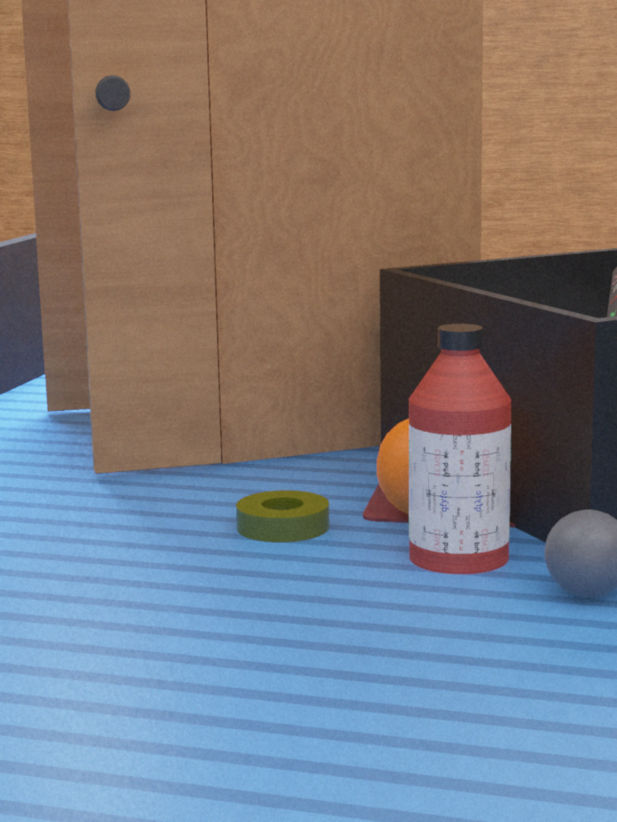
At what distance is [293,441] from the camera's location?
4.190 ft

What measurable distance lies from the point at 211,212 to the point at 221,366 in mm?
133

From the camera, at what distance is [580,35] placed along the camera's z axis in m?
4.497

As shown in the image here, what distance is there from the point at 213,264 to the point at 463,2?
0.314 meters

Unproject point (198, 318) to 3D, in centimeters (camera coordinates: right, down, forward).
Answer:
(-9.2, -7.8, 121.8)

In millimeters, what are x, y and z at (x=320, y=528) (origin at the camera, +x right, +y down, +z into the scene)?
(9, 87, 1071)

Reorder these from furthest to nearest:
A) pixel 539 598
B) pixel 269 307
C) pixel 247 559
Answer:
pixel 269 307 → pixel 247 559 → pixel 539 598

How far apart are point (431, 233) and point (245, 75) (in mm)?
219

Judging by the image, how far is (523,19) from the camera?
452.3 cm

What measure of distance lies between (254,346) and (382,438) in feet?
0.450

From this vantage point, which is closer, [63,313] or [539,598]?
[539,598]

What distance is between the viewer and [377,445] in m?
1.306

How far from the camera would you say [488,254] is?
471.9 centimetres

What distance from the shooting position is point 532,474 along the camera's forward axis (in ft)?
3.450

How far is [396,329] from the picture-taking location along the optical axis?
3.970 feet

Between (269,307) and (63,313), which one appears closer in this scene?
(269,307)

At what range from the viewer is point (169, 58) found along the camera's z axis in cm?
116.4

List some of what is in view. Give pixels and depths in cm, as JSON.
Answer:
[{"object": "ball", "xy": [583, 553], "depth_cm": 91.0}]
